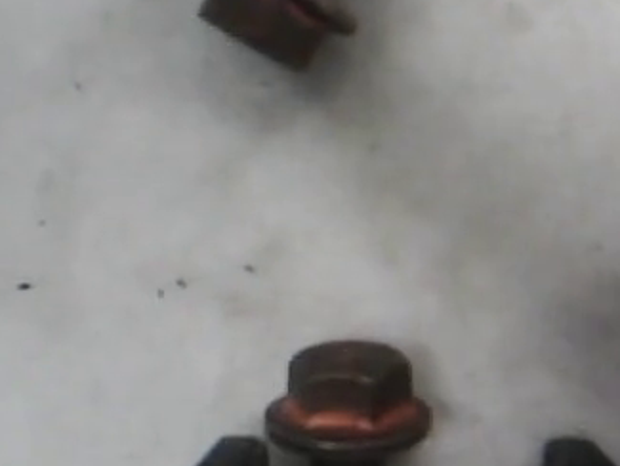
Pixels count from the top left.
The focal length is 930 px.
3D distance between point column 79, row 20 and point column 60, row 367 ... 4.7 cm
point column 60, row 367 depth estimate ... 13.5 cm
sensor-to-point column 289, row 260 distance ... 12.6 cm
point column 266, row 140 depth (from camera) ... 12.5 cm
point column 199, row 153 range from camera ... 12.7 cm
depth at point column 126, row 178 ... 13.0 cm
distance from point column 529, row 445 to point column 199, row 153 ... 5.8 cm
